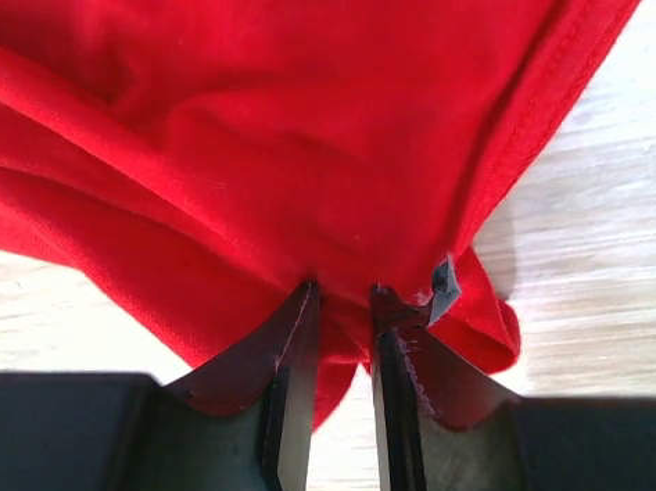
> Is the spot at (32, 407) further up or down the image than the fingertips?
down
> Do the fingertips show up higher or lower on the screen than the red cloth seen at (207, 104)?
lower
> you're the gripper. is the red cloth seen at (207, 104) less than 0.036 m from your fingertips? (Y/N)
N
